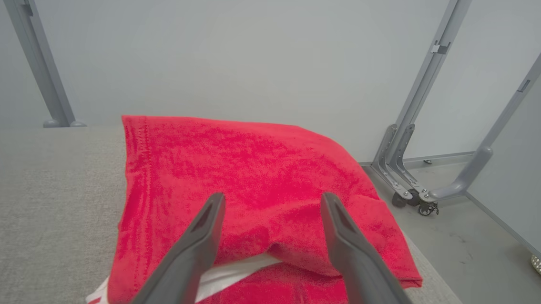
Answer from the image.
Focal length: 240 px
Is the spot at (400,167) set back farther from the camera than the spot at (266,173)? Yes or no?
yes
what depth is the spot at (103,228) at
Give it in cm.
approx. 17.1 centimetres
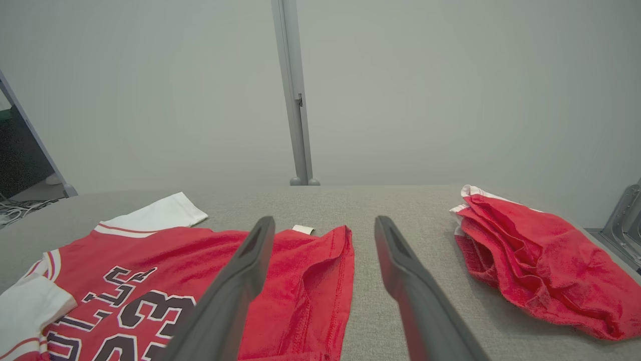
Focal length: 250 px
Is the spot at (261,271) set back farther from the camera than the spot at (511,87)? Yes or no?
no
what depth is the spot at (239,186) at
Give it in cm.
approx. 87.8 centimetres
